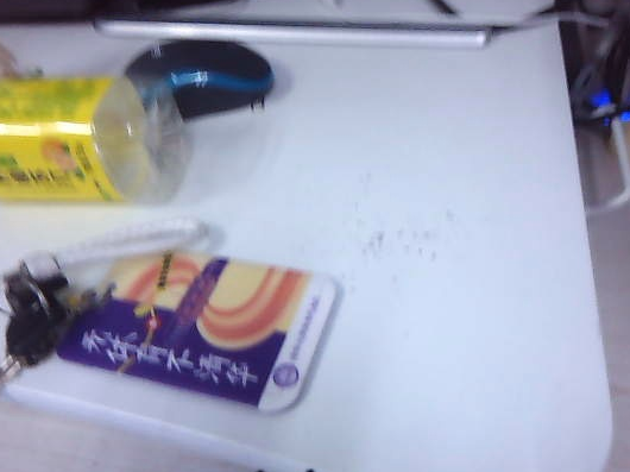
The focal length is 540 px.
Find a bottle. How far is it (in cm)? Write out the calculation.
Pixel: (36, 138)
Edge pixels: (70, 79), (70, 200)
Size in pixels = 200 - 79 = 121 px
Actual size ≈ 6.2 cm
Distance from the camera = focal length × actual size / size in pixels = 540 × 6.2 / 121 = 27.7 cm
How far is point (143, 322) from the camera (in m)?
0.237
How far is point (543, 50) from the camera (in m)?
0.367
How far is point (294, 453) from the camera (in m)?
0.199
